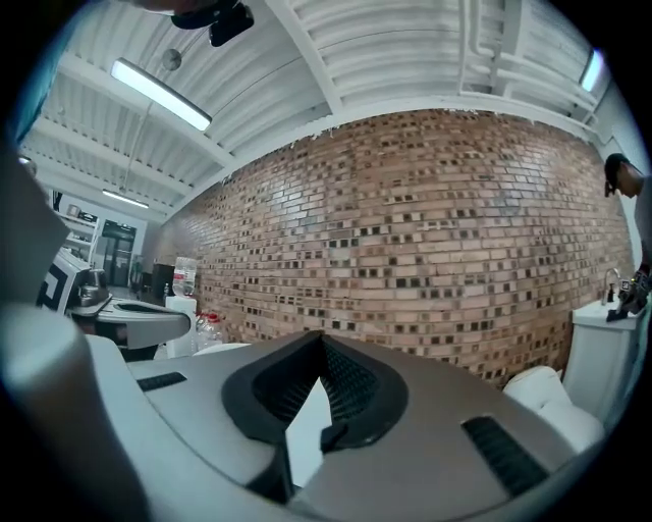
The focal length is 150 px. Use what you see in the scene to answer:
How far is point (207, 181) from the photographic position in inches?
80.49

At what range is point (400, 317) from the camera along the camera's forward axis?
72.4 cm

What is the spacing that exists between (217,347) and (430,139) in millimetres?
1965

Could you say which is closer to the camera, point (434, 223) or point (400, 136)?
point (434, 223)

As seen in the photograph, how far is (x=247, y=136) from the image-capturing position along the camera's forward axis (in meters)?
1.587

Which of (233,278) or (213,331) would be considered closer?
(213,331)

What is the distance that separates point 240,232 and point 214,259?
0.503 meters

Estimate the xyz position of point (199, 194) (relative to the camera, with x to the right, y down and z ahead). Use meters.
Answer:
(-2.118, -1.046, 2.108)

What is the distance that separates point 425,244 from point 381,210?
318 millimetres

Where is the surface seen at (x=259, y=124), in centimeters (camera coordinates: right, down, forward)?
(-76.9, -158.3, 144.9)

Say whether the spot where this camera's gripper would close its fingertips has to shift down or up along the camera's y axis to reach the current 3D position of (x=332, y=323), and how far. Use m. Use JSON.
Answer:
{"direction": "down", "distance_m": 0.355}

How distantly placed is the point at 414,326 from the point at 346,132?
1.488m

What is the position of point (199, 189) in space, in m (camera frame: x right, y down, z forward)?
(-2.195, -1.175, 2.165)

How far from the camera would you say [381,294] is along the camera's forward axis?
78.8 centimetres

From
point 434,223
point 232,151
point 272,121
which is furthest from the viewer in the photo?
point 232,151

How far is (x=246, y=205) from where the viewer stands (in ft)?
4.616

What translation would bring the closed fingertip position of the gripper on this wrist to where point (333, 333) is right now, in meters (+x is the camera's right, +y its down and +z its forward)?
(0.072, 0.414, 0.742)

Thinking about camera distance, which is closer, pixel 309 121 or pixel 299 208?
pixel 299 208

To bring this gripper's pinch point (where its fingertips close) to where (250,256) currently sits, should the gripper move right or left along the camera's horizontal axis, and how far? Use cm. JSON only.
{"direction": "left", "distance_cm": 61.5}

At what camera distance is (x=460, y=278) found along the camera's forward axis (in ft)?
2.068

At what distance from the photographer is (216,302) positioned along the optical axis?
135.3 cm

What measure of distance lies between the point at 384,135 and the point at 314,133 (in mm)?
670

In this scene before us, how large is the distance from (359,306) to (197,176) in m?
3.392

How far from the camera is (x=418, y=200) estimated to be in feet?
2.578

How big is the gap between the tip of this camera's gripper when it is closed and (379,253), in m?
0.797

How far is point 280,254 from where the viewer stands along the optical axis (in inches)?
43.63

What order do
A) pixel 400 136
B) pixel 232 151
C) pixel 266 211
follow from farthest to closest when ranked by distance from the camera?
pixel 232 151 → pixel 266 211 → pixel 400 136
